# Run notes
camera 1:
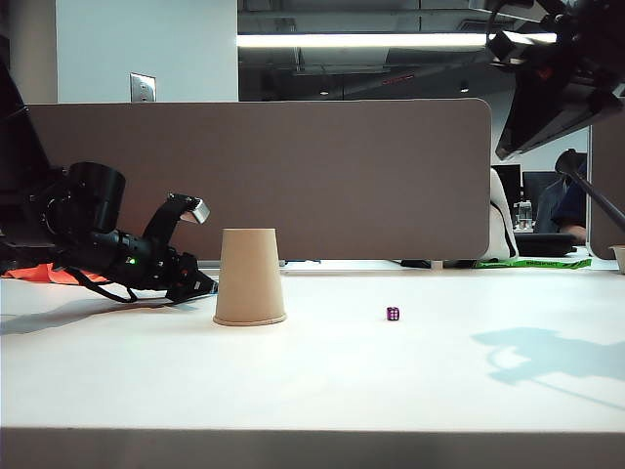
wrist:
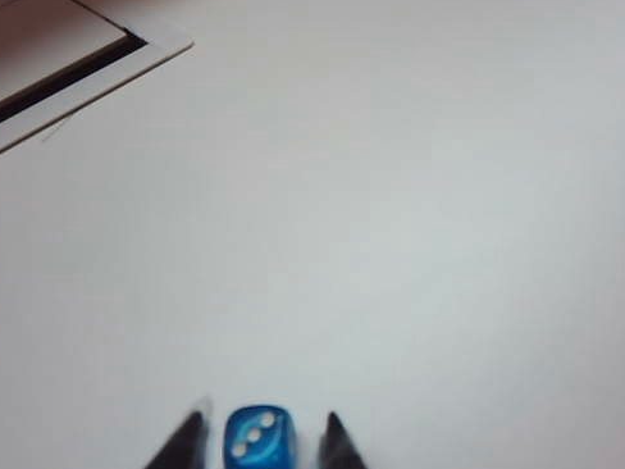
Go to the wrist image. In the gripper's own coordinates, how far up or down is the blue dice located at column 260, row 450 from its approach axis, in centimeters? down: 0.5 centimeters
